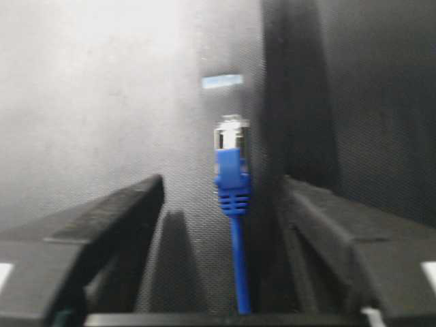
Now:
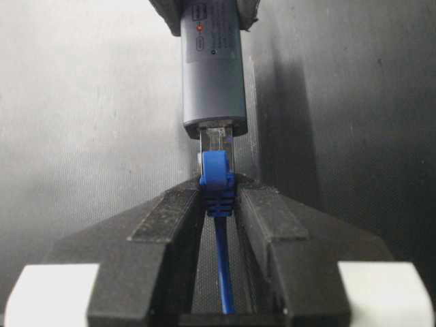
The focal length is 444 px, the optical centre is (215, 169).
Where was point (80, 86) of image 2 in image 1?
[71, 11]
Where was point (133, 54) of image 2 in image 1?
out of view
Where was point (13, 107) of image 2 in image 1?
out of view
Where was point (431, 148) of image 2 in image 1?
out of view
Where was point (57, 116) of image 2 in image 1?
[44, 42]
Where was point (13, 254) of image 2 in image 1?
out of view
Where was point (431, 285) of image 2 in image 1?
out of view
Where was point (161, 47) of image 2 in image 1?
out of view
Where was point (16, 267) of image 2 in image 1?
out of view
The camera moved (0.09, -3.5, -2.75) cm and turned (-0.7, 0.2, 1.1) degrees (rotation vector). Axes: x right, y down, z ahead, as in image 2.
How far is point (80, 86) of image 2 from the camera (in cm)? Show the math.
Match in image 1: (71, 11)
Lens distortion: small
Without the rotation = (71, 11) rotated by (0.7, -0.2, -1.1) degrees = (66, 8)
Parallax in y = 8 - 86 = -78 px
Pixels from centre = 8 - 169 = -161 px
Depth = (focal length * move down - pixels from centre * move ahead) / parallax = (444 * (-3.5) - (-161) * (-2.75)) / (-78) = (-1554 - 442.75) / (-78) = -1996.75 / (-78) = 25.6 cm
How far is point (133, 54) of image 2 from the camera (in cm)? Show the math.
Match in image 1: out of view, so can't triangulate
Estimated depth ≈ 25.3 cm
